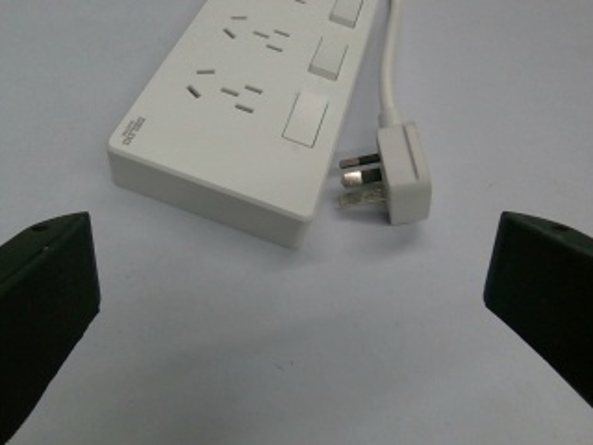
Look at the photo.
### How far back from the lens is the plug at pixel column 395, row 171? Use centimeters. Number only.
16

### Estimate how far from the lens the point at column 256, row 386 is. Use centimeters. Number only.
14

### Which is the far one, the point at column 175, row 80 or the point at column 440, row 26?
point at column 440, row 26

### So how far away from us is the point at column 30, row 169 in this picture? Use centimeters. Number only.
16

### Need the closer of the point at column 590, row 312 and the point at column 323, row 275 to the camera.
point at column 590, row 312

